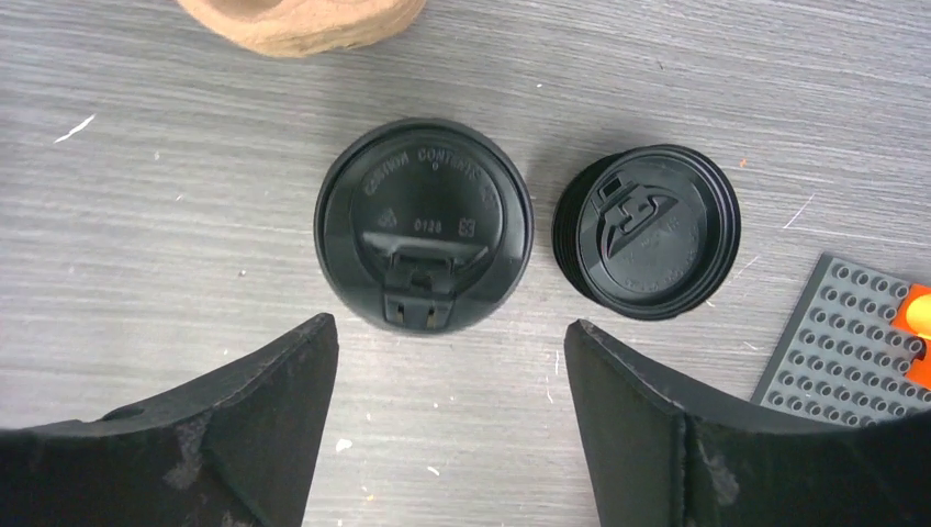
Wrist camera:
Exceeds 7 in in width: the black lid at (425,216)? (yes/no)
No
